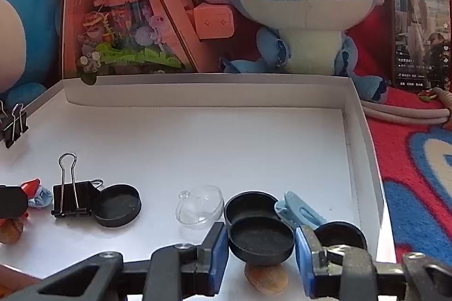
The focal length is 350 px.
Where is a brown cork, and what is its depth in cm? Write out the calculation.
Position in the image: (266, 279)
Edges: (247, 280), (288, 279)
Apparent span = sqrt((288 - 247)^2 + (280 - 279)^2) = 41 px
Actual span ≈ 2.0 cm
Depth = focal length * actual span / apparent span = 350 * 2.0 / 41 = 17.1 cm
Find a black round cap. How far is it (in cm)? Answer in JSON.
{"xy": [262, 240], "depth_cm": 15.9}
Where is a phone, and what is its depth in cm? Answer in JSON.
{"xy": [423, 20], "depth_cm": 34.3}
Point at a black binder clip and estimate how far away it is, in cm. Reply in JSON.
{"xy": [73, 193], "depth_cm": 20.0}
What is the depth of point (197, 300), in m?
0.161
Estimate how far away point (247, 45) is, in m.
0.338
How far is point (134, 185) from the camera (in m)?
0.232
